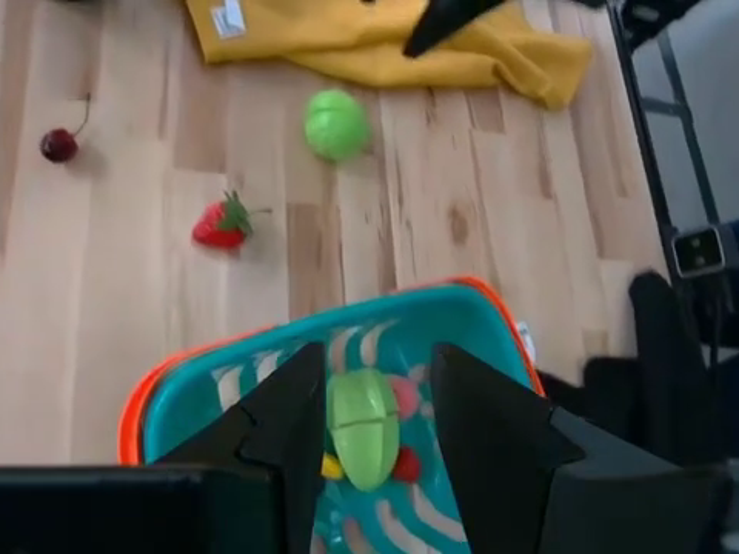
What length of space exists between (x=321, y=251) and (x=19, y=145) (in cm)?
21.3

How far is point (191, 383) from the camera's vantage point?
0.779 ft

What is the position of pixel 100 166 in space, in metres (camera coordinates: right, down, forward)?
(-0.182, -0.075, 0.328)

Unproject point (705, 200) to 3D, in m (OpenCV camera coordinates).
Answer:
(1.363, -0.310, 2.090)

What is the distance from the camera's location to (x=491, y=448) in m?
0.077

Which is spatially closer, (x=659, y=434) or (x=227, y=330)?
(x=227, y=330)

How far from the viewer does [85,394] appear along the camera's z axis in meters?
0.289

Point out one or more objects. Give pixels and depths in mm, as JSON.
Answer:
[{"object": "cherry", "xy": [59, 146], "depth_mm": 306}, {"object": "strawberry", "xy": [219, 225], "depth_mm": 321}]

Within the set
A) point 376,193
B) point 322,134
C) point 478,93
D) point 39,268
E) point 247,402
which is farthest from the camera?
point 478,93

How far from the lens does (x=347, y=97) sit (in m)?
0.379

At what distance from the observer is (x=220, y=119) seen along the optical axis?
37.2cm

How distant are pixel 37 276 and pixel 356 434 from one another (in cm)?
22.0

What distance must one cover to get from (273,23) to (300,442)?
404 mm

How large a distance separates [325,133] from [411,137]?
99mm

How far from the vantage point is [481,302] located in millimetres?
310

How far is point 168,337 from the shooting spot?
0.317m

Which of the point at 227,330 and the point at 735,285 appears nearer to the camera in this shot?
the point at 227,330

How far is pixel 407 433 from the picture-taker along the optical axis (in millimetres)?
360
